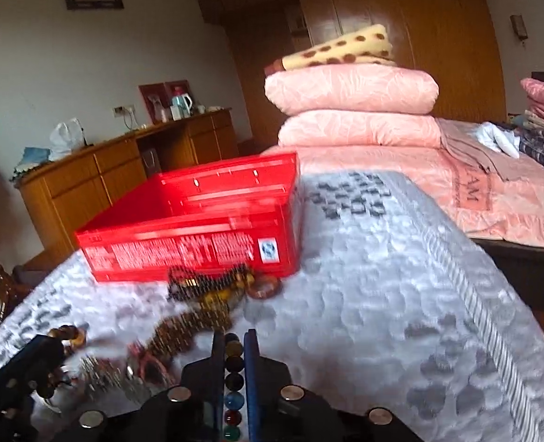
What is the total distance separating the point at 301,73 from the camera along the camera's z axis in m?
0.97

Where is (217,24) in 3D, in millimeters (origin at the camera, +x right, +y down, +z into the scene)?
(-674, -2977, 3498)

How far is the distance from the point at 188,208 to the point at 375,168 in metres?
0.56

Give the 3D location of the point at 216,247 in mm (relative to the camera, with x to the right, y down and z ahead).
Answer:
(-48, 23, 246)

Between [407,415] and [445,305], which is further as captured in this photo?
[445,305]

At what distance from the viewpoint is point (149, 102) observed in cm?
247.4

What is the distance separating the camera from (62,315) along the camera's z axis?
235 mm

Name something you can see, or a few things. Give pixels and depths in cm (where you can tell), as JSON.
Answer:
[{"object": "red plastic box", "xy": [196, 232], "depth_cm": 24.2}, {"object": "grey quilted mattress", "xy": [397, 320], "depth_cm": 18.0}, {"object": "multicoloured bead bracelet", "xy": [234, 390]}]

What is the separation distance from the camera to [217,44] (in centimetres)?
353.0

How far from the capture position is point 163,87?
263.5cm

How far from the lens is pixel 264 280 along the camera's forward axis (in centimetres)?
23.8

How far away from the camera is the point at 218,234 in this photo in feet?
0.79

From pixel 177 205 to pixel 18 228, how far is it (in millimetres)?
1717

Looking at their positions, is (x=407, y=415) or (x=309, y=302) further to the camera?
(x=309, y=302)

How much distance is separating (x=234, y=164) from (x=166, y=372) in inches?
13.51

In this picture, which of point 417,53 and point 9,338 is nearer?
point 9,338

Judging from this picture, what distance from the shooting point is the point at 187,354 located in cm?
17.9

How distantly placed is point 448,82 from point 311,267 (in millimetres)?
3539
